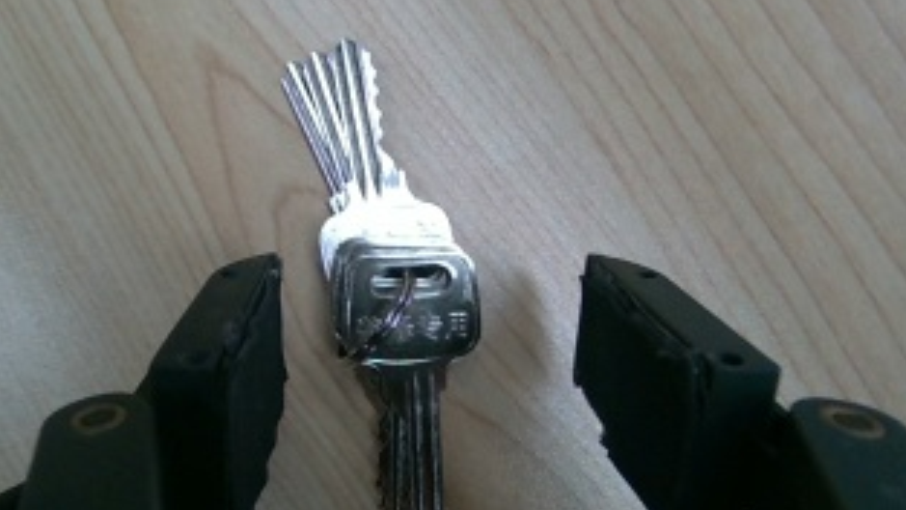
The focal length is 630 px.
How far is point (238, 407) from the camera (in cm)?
7.2
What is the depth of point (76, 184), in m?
0.119
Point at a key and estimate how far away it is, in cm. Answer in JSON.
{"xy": [398, 270], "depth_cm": 10.9}
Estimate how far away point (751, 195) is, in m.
0.125
